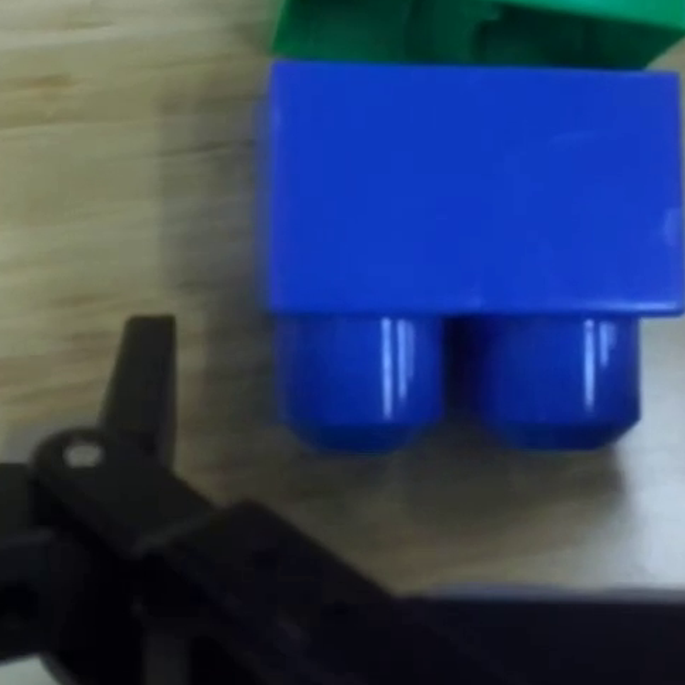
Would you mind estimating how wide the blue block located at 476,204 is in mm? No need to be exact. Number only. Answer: 63
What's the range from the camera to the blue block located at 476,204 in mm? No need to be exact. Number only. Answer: 152
